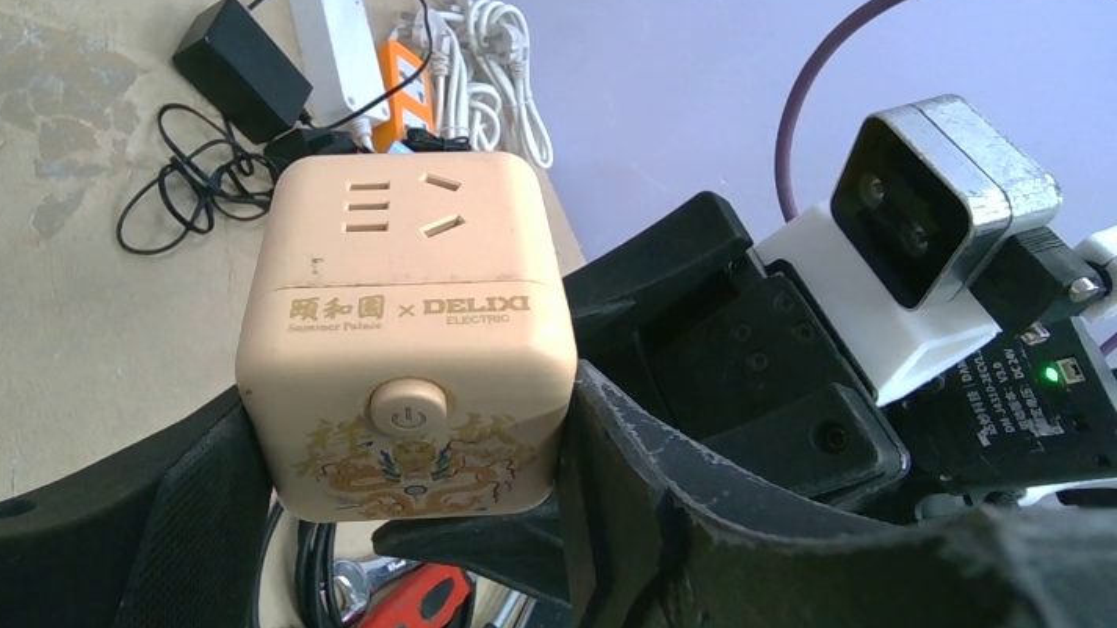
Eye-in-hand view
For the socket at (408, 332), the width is 5 centimetres.
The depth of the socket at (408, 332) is 11 centimetres.
